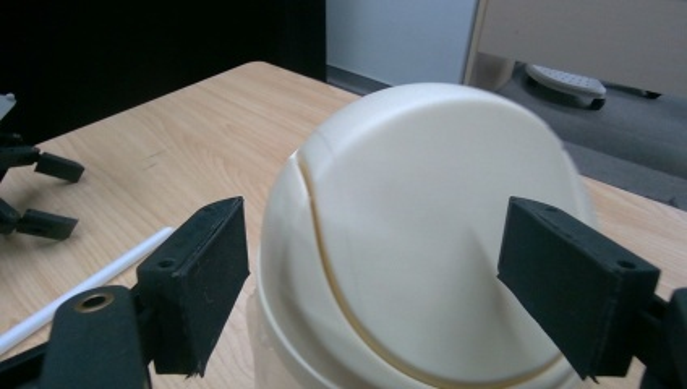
[request] More than 80 mm between the camera and the dome located at (422, 201)? Return a boolean.
[reply] true
[request] whether point (682, 172) is farther from the viewer than point (553, 245)
Return a boolean.
[reply] true
[request] Please report how much more distance separates the camera from point (107, 23) than from point (321, 321). Give it in mm.
[reply] About 1049 mm.
